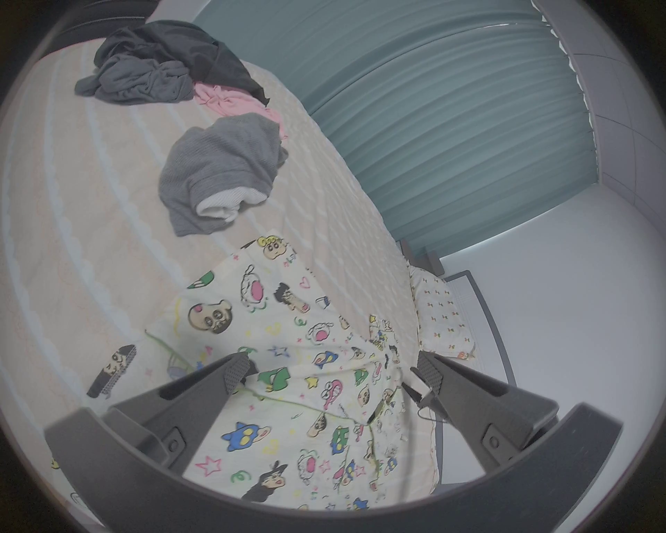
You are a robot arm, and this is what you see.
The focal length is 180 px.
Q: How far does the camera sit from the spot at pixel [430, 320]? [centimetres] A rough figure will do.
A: 92 cm
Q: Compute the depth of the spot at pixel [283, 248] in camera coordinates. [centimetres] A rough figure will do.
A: 29 cm
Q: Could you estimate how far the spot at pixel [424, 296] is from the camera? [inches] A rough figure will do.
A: 42 in
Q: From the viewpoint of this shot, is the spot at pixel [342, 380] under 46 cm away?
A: yes
